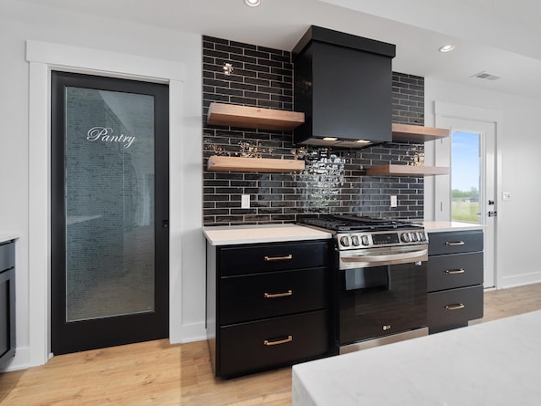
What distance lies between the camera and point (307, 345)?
6.74 ft

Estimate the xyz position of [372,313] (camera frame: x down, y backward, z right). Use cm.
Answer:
(82, -216, 76)

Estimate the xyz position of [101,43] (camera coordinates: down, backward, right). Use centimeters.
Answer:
(-124, -225, -131)

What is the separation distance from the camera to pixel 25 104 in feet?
6.88

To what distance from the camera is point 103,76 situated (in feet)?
7.58

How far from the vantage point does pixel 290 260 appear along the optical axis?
2.02 metres

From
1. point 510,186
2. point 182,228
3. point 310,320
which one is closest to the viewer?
point 310,320

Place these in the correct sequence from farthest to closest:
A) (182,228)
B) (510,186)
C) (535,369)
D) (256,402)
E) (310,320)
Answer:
(510,186) > (182,228) > (310,320) > (256,402) > (535,369)

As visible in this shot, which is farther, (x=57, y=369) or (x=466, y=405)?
(x=57, y=369)

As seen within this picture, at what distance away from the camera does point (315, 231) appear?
223cm

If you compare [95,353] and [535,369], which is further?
[95,353]

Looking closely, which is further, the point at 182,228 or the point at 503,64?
the point at 503,64

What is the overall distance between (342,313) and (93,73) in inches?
103

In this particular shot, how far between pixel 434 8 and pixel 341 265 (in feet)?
7.41

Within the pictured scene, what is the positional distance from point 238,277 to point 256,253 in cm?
20

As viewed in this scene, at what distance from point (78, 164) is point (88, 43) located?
932 mm

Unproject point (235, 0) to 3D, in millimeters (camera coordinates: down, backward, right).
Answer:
(-1419, -2012, -243)

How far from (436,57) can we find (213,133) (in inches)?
90.5

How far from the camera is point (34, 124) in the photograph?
2110mm

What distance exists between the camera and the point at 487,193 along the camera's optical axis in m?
3.75

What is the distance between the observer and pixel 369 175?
3016 millimetres

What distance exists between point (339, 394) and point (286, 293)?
65.2 inches

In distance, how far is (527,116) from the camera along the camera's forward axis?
158 inches
